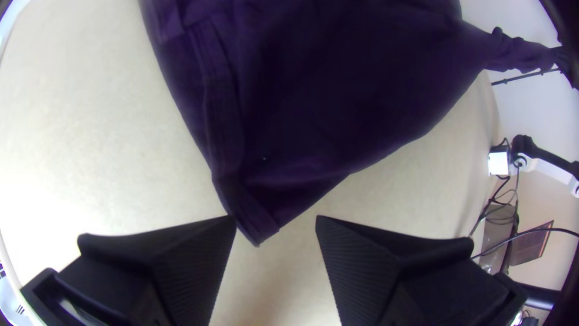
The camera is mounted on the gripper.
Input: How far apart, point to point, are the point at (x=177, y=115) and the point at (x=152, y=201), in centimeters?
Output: Roughly 6.7 centimeters in a straight line.
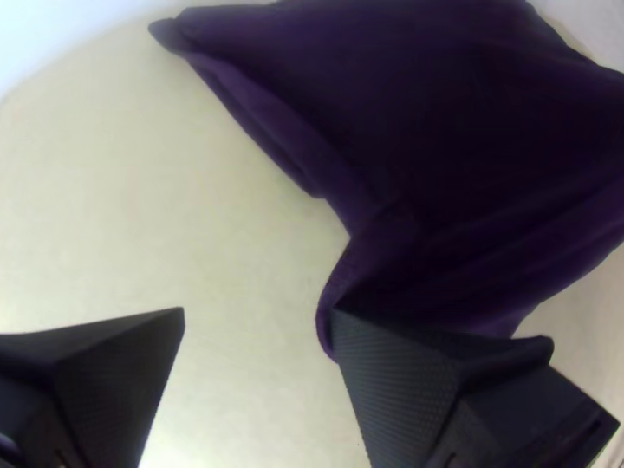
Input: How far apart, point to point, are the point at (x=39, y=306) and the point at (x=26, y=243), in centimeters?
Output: Roughly 6.2 centimeters in a straight line.
